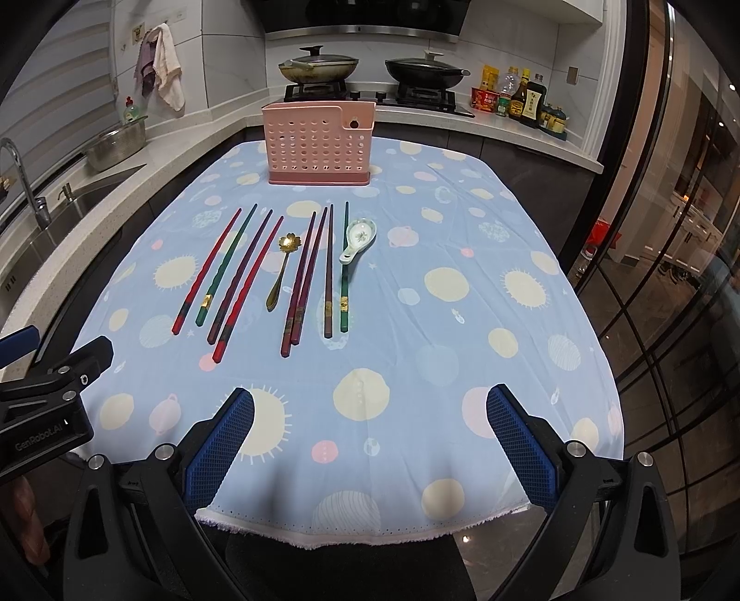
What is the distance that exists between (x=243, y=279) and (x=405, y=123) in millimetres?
747

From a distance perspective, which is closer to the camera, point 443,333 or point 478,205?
point 443,333

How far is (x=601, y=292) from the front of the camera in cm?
127.0

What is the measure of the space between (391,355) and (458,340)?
6.7 cm

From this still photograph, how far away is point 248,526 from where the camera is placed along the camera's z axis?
146 millimetres

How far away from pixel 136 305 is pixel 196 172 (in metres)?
0.469

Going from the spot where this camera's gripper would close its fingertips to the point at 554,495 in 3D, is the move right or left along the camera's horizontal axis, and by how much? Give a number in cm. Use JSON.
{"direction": "right", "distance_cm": 5.0}

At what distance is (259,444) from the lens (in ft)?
0.622

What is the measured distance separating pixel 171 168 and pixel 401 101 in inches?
32.44

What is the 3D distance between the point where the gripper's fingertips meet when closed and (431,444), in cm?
10.6

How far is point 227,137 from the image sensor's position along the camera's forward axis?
65.4cm

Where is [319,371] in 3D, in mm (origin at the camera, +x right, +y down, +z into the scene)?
(-44, 51, 237)

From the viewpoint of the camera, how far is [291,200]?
0.422 m

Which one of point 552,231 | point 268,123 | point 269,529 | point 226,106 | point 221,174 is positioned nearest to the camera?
point 269,529

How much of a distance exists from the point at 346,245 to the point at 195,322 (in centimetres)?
20.0

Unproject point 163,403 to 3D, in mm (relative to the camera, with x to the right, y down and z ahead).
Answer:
(-187, 83, 198)

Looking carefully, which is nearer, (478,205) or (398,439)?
(398,439)

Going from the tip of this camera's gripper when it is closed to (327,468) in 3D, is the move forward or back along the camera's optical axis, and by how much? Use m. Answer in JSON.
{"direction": "forward", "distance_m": 0.054}

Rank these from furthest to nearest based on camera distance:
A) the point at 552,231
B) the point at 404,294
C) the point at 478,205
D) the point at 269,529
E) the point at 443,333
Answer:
the point at 552,231, the point at 478,205, the point at 404,294, the point at 443,333, the point at 269,529

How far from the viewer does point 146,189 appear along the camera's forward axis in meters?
0.398

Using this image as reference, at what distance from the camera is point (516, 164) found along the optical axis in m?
0.820

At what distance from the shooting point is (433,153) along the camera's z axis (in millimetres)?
593

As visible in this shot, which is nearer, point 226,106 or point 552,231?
point 226,106

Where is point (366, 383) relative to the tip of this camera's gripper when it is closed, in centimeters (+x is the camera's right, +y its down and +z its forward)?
(-0.5, 2.3, 10.3)

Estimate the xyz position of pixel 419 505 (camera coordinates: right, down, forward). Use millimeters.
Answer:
(34, 137, 168)

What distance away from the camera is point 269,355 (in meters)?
0.244

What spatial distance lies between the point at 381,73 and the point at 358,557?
5.160ft
